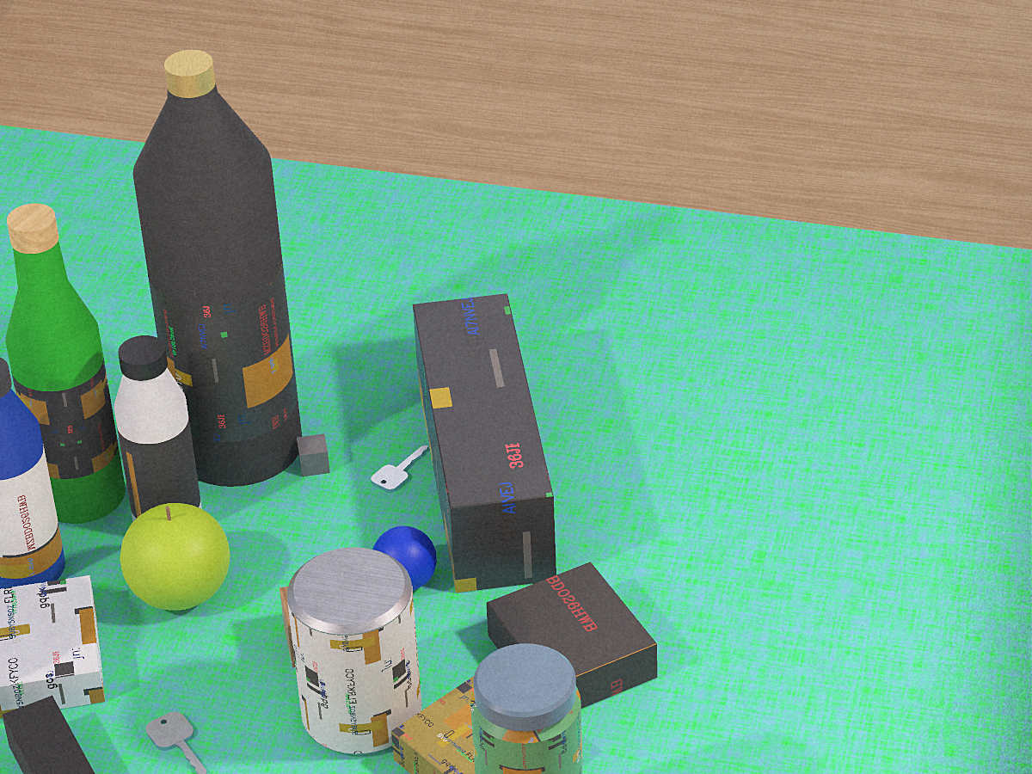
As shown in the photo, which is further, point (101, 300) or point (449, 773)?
point (101, 300)

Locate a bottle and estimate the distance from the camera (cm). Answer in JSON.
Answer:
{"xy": [218, 278], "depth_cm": 175.0}

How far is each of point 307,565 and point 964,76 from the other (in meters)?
1.922

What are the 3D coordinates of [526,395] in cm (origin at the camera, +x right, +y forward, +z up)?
(0.7, 180.9, -0.5)

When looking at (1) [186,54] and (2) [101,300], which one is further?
(2) [101,300]

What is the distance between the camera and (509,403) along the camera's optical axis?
5.916ft

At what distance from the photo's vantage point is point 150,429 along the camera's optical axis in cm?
175.8

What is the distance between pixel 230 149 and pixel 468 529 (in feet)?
0.923

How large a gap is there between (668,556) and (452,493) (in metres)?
0.157

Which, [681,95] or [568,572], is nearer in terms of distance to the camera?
[568,572]

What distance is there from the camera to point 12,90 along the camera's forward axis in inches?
134.79

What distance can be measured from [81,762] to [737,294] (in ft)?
2.074

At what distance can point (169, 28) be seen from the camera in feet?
11.555

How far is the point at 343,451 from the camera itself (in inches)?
74.26

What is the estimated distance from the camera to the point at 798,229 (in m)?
2.065

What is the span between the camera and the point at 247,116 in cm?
336.1

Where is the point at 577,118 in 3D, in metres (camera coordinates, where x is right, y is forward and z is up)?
(0.074, 3.333, 0.325)

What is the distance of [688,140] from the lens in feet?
10.788
